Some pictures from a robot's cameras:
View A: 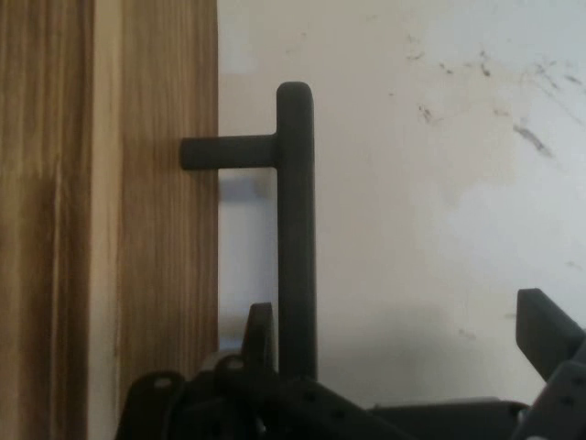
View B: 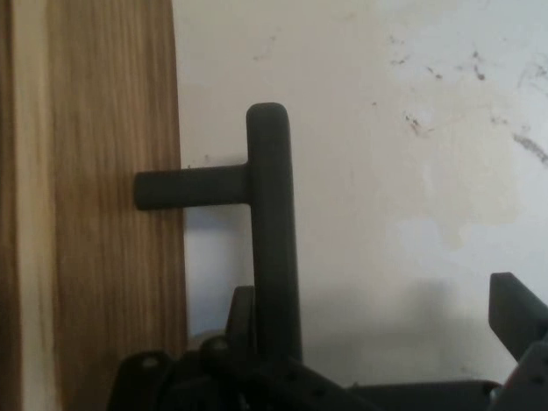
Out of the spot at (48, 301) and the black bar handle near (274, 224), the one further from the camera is the black bar handle near (274, 224).
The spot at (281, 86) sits 25.0cm from the camera.
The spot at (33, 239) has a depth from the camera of 13.4cm.
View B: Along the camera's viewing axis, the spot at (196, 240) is 25.2cm out.
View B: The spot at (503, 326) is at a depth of 16.6cm.
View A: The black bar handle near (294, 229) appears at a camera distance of 22.0cm.
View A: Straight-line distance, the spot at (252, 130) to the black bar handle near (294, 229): 9.6cm.
